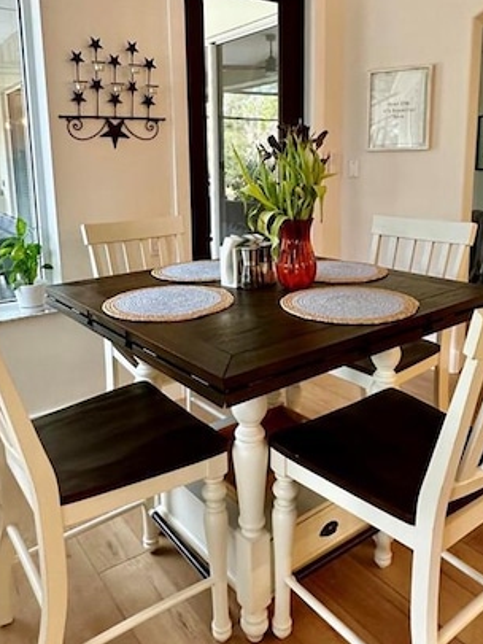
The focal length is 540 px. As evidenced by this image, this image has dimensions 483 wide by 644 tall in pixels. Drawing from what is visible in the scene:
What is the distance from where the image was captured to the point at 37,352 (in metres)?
2.57

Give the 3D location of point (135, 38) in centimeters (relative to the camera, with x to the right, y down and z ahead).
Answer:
(-52, -140, 247)

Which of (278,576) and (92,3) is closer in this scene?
(278,576)

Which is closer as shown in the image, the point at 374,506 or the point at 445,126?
the point at 374,506

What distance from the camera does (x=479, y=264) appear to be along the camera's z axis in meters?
4.85

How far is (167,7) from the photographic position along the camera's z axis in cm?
253

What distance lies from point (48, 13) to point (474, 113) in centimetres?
236

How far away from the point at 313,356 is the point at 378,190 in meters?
2.51

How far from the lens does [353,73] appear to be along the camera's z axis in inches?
132

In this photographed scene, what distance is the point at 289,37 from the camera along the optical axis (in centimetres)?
319

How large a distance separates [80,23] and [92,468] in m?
2.00

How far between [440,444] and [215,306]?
0.77 m

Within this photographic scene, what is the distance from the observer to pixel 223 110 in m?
3.02

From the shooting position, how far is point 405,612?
168 centimetres

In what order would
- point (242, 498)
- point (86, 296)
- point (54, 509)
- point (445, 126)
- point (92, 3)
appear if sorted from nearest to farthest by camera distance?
point (54, 509) → point (242, 498) → point (86, 296) → point (92, 3) → point (445, 126)

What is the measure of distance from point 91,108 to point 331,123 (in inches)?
65.7

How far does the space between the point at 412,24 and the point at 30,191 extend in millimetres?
2382

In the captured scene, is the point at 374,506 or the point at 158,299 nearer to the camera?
the point at 374,506

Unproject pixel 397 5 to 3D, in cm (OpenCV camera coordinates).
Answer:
(95, -193, 304)

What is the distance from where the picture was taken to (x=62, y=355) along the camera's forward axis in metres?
2.64

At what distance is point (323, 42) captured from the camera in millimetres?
3228

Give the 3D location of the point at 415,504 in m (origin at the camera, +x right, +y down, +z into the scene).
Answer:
(0.36, 0.37, 1.19)

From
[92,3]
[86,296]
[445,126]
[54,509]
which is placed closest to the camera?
[54,509]
